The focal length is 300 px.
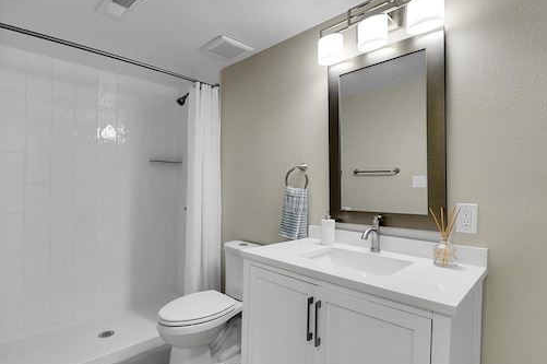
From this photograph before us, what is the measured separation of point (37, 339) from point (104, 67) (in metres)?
2.17

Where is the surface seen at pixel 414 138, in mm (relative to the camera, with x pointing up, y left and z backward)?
(210, -676, -1429)

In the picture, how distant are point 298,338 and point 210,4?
173cm

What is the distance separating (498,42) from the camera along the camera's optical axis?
1193 mm

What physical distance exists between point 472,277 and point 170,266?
2742mm

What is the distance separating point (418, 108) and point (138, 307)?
111 inches

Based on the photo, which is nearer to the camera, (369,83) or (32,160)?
(369,83)

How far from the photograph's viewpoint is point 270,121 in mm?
2139

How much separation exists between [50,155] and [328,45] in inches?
89.4

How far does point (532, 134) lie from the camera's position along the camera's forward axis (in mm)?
1114

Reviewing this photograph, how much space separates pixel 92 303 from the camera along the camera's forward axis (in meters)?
2.61

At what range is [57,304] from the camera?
2.45 metres

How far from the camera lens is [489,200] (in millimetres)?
1215

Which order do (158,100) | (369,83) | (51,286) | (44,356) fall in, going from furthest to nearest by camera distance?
1. (158,100)
2. (51,286)
3. (44,356)
4. (369,83)

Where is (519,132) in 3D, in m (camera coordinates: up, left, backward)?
(0.19, -0.95, -1.14)

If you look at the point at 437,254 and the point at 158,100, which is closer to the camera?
the point at 437,254

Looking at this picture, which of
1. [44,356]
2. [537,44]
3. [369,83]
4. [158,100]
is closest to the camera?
[537,44]

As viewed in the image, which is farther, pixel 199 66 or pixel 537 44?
pixel 199 66

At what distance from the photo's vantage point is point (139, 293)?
2.90m

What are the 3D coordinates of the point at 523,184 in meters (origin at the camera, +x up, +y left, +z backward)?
(-0.01, -0.96, -1.13)

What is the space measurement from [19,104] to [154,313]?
1971 millimetres

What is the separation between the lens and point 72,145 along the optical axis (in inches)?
99.1

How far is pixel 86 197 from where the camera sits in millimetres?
2599
